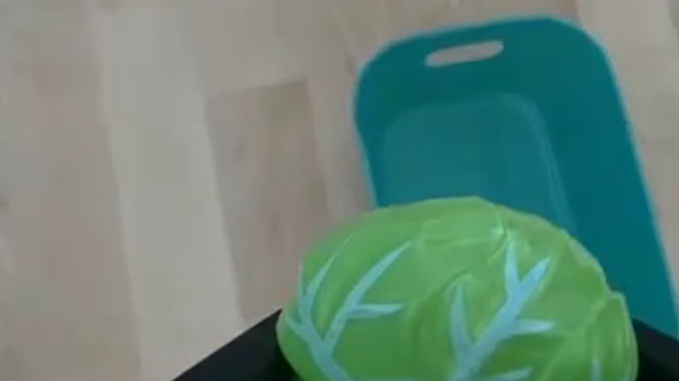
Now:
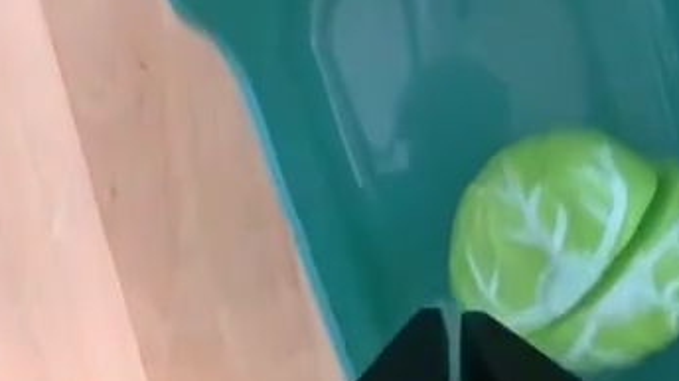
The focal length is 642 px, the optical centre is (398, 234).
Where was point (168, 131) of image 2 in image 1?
[284, 251]
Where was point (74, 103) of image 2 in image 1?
[230, 235]
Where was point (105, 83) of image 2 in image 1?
[250, 225]
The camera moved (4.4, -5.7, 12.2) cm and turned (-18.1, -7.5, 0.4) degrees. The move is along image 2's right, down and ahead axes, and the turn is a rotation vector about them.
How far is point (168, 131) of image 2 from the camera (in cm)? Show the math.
Match in image 1: (284, 251)
Lens distortion: small
Without the rotation = (284, 251) rotated by (18.1, 7.5, -0.4) degrees = (366, 44)
Parallax in x = 366 - 168 = 198 px
Pixels from centre = 366 - 398 = -32 px
Depth = (focal length * move right - pixels from centre * move ahead) / parallax = (642 * 4.4 - (-32) * 12.2) / 198 = (2824.8 - (-390.4)) / 198 = 3215.2 / 198 = 16.2 cm
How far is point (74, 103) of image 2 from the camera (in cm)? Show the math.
Match in image 1: (230, 235)
Lens distortion: small
Without the rotation = (230, 235) rotated by (18.1, 7.5, -0.4) degrees = (311, 29)
Parallax in x = 311 - 74 = 237 px
Pixels from centre = 311 - 398 = -87 px
Depth = (focal length * move right - pixels from centre * move ahead) / parallax = (642 * 4.4 - (-87) * 12.2) / 237 = (2824.8 - (-1061.4)) / 237 = 3886.2 / 237 = 16.4 cm
